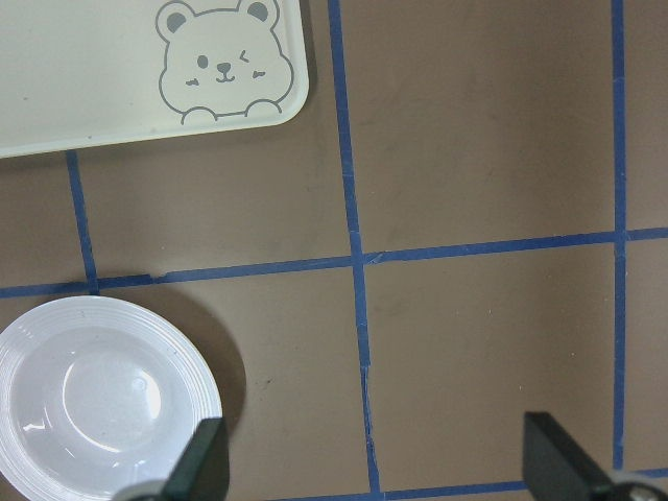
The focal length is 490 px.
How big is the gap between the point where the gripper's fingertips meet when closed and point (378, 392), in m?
0.318

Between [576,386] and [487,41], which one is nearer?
[487,41]

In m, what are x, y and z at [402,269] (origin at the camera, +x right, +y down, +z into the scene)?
(0.061, 0.018, 0.445)

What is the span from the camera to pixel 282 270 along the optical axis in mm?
448

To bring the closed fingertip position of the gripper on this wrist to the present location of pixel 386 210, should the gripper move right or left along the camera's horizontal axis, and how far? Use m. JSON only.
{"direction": "right", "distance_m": 0.034}

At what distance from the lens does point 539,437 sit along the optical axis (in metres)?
0.134

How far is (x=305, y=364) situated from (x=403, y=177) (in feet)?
0.648

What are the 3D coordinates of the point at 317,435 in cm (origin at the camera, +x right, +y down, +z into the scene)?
(-1.8, 18.1, 47.5)

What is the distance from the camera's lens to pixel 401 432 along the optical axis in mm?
473

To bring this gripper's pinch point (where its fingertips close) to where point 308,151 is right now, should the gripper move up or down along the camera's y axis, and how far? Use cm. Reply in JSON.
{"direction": "up", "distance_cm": 14.5}

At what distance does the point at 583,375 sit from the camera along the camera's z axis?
1.509 ft

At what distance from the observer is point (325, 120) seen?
42.4cm

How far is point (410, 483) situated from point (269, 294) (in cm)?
23.6

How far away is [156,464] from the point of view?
464mm

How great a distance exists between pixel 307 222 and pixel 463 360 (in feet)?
0.645

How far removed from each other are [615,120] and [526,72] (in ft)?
0.291

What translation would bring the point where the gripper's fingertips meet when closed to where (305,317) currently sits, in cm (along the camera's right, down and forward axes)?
(-4.1, 0.5, 29.5)

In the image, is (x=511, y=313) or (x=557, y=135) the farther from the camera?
(x=511, y=313)

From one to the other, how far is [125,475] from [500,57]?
1.688 feet

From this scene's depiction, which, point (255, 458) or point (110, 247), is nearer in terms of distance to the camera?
point (110, 247)

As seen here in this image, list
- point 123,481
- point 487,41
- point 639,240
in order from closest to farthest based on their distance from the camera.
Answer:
point 487,41 < point 639,240 < point 123,481

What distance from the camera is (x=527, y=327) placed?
453 millimetres

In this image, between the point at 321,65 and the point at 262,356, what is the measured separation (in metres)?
0.270

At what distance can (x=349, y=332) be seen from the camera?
1.499ft

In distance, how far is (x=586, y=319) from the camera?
0.451 m

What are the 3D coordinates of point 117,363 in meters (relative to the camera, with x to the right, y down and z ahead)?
(-0.206, 0.107, 0.456)

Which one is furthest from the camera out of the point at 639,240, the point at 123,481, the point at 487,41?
the point at 123,481
